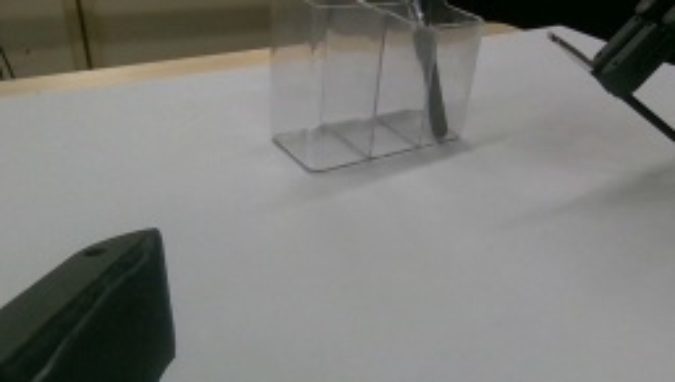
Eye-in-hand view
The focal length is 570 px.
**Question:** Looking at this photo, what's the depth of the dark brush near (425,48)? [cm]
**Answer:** 34.5 cm

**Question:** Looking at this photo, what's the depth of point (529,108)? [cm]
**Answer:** 46.9 cm

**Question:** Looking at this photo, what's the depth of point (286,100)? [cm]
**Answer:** 35.5 cm

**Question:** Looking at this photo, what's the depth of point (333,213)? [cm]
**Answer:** 31.5 cm

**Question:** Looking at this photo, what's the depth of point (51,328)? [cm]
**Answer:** 6.4 cm

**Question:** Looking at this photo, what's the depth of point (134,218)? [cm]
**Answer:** 30.1 cm

